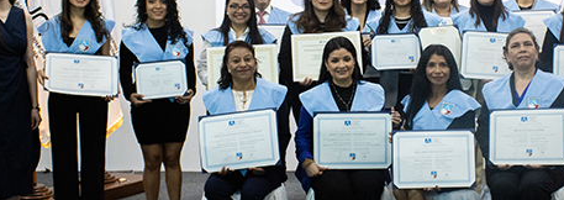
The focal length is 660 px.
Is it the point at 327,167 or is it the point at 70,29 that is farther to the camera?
the point at 70,29

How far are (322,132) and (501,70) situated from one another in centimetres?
124

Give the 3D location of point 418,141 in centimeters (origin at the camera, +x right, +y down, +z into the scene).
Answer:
(65, 20, 306)

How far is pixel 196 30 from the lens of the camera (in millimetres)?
6776

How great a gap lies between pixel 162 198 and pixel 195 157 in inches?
59.4

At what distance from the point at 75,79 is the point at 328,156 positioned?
4.99ft

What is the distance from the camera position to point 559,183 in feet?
10.1

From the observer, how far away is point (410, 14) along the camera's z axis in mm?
4054

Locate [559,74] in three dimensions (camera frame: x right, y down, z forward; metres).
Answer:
(1.60, -0.15, 3.65)

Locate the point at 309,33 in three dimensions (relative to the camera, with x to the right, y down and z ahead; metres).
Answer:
(0.17, -0.40, 4.01)

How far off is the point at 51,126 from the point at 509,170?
2546 mm

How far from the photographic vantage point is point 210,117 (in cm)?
329

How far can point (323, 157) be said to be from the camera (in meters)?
3.24

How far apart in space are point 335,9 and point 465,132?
136 centimetres

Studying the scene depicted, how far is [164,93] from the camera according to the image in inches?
152

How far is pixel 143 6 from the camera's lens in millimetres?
3972

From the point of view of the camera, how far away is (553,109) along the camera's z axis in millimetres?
2998

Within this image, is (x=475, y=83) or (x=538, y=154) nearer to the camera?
(x=538, y=154)

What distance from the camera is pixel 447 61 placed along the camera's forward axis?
3.19m

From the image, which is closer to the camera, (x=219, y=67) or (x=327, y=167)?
(x=327, y=167)

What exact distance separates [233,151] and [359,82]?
0.74m
